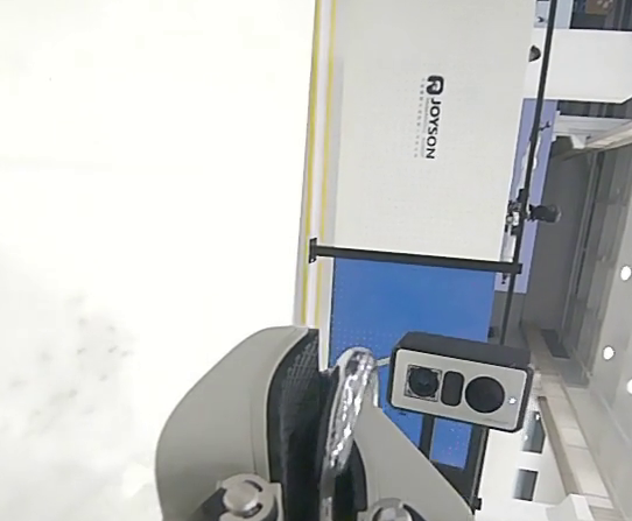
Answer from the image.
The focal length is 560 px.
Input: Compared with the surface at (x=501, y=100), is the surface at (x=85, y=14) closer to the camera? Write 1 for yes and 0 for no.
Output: 1
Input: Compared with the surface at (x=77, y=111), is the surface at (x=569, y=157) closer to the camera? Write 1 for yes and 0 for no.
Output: 0
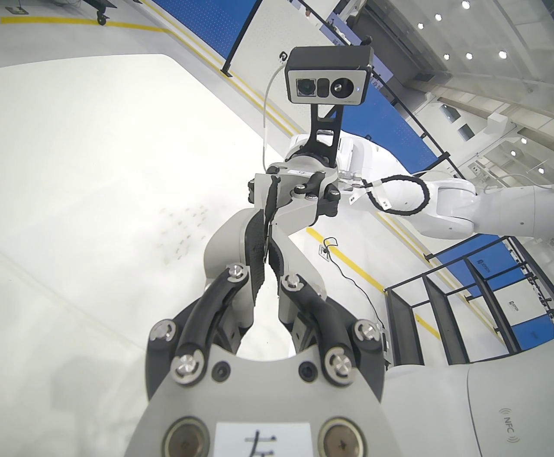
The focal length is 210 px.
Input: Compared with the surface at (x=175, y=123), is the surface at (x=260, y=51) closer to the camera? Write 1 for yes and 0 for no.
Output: 0
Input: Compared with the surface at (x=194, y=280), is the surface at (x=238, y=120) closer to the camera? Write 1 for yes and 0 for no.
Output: 0
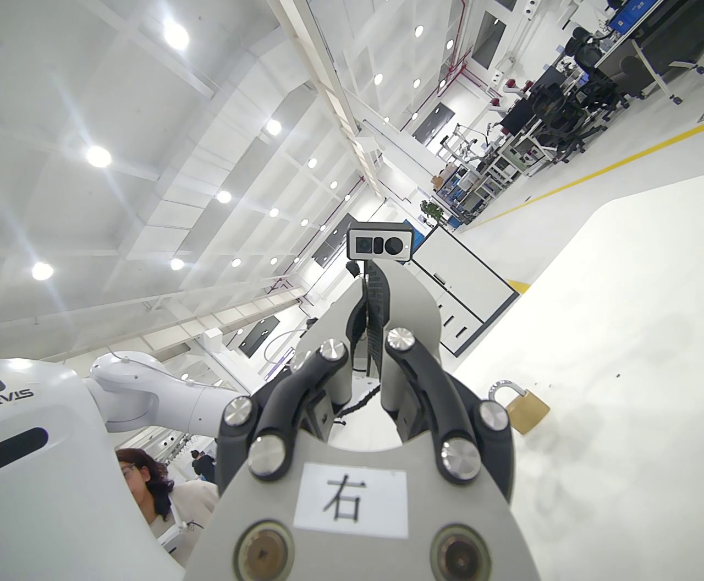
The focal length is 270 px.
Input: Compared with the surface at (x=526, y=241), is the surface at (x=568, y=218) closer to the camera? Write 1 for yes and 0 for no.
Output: 1
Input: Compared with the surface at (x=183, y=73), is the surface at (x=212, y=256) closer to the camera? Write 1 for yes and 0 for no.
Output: 0
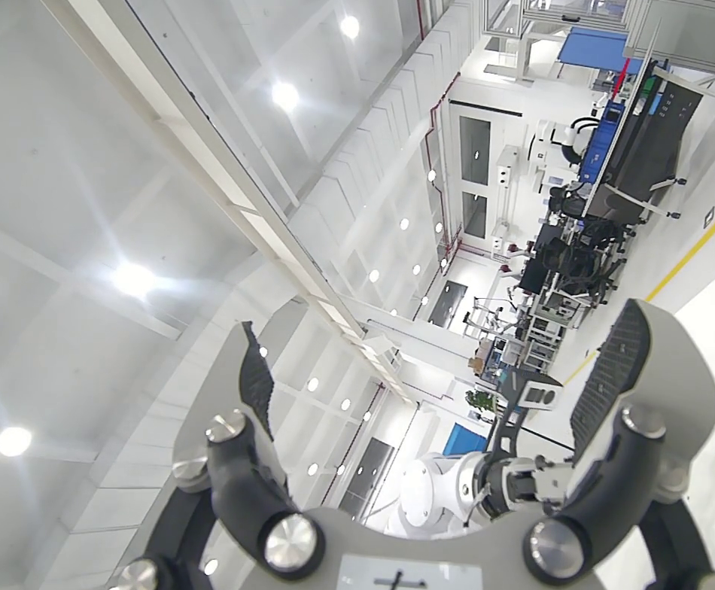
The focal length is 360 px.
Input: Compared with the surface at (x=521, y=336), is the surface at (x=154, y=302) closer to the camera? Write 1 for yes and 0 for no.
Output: 1
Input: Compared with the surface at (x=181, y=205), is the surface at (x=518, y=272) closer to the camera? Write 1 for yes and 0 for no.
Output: 0
